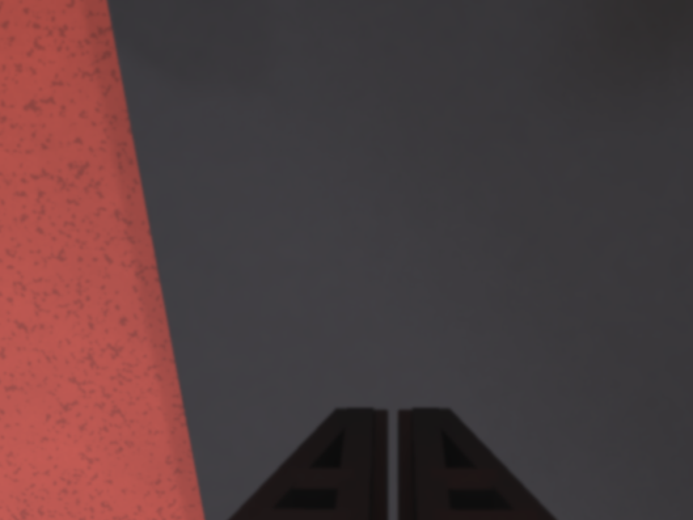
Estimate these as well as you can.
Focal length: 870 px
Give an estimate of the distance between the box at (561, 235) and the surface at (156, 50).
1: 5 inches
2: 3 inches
2

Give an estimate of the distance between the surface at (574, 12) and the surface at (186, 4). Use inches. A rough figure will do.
2 inches

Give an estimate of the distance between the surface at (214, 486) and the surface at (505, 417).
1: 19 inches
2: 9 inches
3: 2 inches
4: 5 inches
3

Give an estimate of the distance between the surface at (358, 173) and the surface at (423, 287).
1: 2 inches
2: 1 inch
2

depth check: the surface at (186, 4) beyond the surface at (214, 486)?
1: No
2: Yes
1

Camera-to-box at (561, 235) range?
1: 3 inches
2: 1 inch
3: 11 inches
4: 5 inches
4

